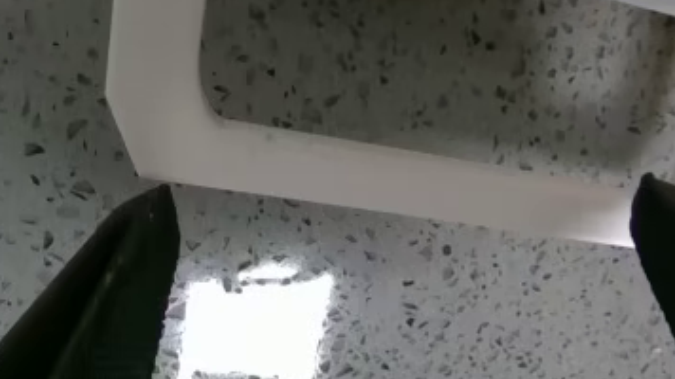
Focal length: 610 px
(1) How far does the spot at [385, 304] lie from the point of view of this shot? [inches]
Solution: That's 6.7 inches.
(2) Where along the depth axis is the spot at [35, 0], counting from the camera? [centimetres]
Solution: I'd say 14.0 centimetres.
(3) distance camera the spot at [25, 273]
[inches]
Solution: Around 6.0 inches.
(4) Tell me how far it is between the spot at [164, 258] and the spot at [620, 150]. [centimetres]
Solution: It's about 13.1 centimetres.
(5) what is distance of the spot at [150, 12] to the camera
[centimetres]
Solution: Maybe 10.6 centimetres.
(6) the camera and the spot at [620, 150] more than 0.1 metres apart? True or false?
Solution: True.
